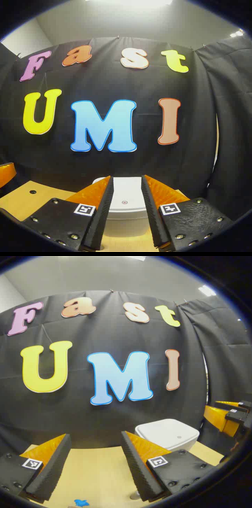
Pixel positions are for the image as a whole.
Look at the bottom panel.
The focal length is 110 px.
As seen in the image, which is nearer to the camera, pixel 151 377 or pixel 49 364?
pixel 49 364

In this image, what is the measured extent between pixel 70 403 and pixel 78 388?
0.105m

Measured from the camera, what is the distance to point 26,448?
42.6cm

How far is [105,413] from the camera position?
0.616 meters

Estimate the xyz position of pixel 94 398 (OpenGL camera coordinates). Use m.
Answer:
(-0.168, -0.102, -0.590)

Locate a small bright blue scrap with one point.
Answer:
(81, 503)

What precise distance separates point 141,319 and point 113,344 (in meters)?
0.302

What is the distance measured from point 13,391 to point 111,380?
63.2 cm

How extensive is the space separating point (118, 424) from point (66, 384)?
40.9 cm

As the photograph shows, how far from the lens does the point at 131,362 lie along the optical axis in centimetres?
63.1

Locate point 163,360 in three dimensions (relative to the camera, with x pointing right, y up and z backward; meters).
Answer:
(0.251, 0.159, -0.698)

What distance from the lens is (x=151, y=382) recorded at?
66.4 centimetres

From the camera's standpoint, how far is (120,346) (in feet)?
2.110

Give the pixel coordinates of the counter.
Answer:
(94,472)

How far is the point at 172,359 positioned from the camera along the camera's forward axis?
70.8 centimetres

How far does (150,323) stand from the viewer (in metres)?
0.643

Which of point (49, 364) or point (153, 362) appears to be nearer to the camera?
point (49, 364)

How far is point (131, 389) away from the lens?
631 millimetres
